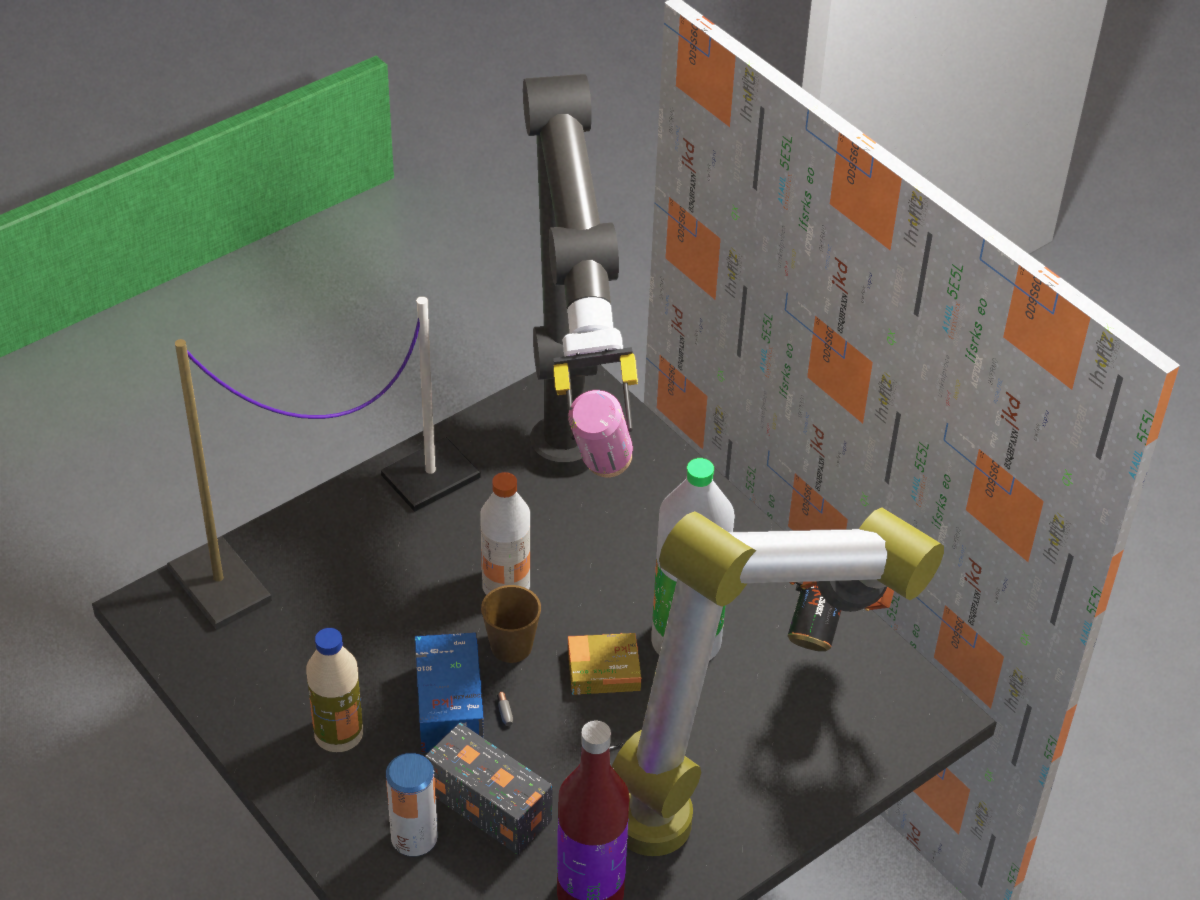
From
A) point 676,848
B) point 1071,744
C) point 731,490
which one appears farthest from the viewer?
point 1071,744

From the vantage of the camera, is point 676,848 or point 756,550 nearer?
point 756,550

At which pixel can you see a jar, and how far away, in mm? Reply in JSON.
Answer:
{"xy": [601, 433], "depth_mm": 2401}

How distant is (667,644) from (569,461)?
0.606m

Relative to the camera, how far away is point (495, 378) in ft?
12.654

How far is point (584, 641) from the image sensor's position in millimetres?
2646

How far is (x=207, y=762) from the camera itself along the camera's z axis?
326.8 centimetres

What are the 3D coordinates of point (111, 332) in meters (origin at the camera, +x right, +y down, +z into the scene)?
(-0.889, -0.214, 3.917)

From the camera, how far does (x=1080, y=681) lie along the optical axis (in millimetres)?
2682

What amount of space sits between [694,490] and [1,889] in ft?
4.274

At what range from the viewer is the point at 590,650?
2636mm

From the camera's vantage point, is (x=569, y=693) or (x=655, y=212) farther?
(x=655, y=212)

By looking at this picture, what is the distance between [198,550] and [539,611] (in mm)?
464

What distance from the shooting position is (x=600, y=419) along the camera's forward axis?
240.6 centimetres

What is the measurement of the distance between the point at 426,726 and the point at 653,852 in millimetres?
304

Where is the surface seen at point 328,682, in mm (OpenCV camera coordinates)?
(-311, 266, 2463)

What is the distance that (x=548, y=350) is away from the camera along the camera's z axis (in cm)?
272.8

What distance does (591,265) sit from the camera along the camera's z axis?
8.288ft
